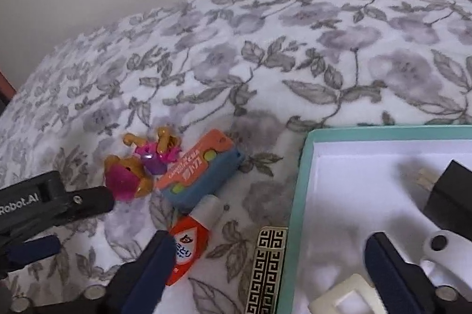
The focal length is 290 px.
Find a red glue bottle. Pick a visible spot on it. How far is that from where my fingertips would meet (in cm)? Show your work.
Where the fingertips would meet: pixel (270, 234), depth: about 12.9 cm
Red glue bottle: pixel (191, 232), depth: about 18.8 cm
Ahead = object depth - fingertip depth = 18.8 - 12.9 = 5.9 cm
Right of the fingertips: about -5.4 cm
Down from the fingertips: about 1.6 cm
Straight-line distance = sqrt(ahead^2 + right^2 + down^2) = sqrt(5.9^2 + (-5.4)^2 + 1.6^2) = 8.2 cm
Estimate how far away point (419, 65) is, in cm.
23.5
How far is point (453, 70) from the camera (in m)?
0.22
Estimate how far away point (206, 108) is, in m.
0.27
